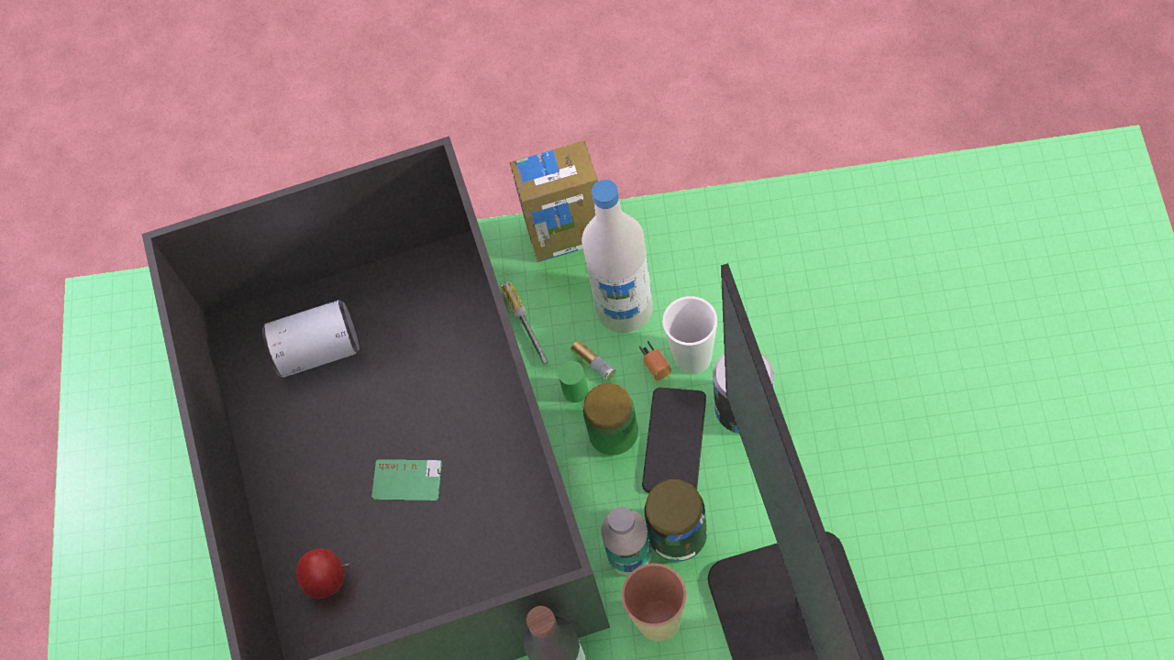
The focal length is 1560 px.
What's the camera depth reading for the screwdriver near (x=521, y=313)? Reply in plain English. I'd estimate 7 ft.
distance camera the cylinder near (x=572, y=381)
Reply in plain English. That's 6 ft.
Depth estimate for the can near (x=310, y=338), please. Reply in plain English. 7 ft, roughly.
